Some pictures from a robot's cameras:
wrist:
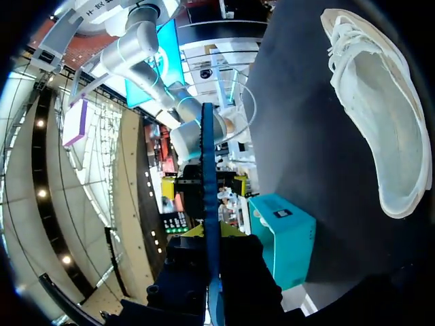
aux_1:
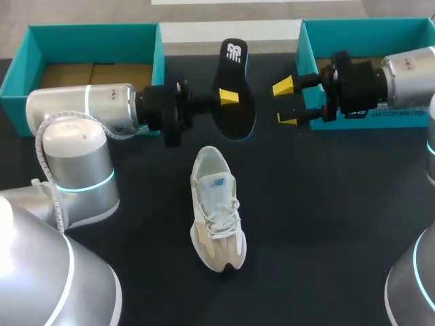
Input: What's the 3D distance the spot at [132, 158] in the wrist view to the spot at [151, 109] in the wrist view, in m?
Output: 2.1 m
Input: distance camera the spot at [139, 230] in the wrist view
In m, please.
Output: 5.0 m
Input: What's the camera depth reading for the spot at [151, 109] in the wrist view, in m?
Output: 4.7 m
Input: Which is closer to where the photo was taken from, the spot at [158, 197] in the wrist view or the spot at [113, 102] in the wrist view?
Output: the spot at [113, 102] in the wrist view
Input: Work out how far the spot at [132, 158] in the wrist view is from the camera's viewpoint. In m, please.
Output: 5.3 m
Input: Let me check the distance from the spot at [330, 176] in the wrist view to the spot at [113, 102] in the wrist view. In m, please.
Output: 6.2 m
